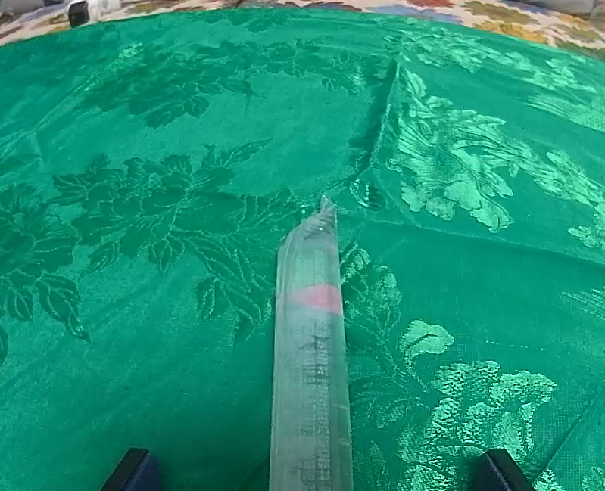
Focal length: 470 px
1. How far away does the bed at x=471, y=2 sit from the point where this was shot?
87.0 centimeters.
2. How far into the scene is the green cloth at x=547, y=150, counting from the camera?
23.4 centimeters.
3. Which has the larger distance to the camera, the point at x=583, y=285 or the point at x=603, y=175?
The point at x=603, y=175.
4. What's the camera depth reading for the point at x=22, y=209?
21.1 centimeters.
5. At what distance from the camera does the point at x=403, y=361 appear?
13.4 centimeters.
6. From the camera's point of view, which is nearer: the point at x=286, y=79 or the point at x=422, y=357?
The point at x=422, y=357.
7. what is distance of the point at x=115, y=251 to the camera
18.0 centimeters.
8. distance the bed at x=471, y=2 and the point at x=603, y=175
84.1 centimeters.
